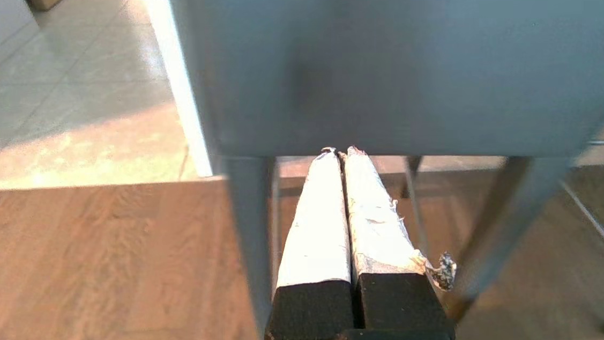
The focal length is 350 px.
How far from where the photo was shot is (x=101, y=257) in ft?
2.817

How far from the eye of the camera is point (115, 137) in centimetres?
118.7

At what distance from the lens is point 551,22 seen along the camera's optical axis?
0.245m

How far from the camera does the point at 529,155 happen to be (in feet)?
1.121

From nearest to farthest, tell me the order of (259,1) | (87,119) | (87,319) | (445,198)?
1. (259,1)
2. (87,319)
3. (445,198)
4. (87,119)

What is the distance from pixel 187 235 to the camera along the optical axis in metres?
0.909

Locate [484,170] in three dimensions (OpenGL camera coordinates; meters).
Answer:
(0.579, -0.003, -1.083)

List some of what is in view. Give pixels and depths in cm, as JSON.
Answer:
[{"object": "backrest", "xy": [393, 65], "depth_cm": 27.1}]

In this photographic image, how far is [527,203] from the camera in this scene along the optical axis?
400 millimetres

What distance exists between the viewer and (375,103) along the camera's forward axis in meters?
0.297

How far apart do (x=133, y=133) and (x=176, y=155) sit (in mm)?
205

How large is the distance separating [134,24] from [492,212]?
6.502 ft

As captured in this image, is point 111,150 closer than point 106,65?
Yes

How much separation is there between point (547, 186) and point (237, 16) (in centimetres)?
36.9

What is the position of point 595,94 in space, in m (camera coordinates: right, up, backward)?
(0.250, 0.065, -0.289)

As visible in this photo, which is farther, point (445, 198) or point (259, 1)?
point (445, 198)

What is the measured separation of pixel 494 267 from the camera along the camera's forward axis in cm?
49.7

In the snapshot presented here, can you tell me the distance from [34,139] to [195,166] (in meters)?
0.578
